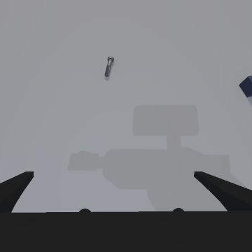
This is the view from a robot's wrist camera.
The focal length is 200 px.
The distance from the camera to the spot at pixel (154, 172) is 226 millimetres.
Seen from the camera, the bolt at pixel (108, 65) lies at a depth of 269 millimetres.
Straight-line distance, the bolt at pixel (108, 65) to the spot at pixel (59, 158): 140 millimetres.
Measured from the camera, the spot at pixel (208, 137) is 249 millimetres away.
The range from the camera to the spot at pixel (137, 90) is 266 millimetres.
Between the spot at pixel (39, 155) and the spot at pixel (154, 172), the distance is 134 millimetres.
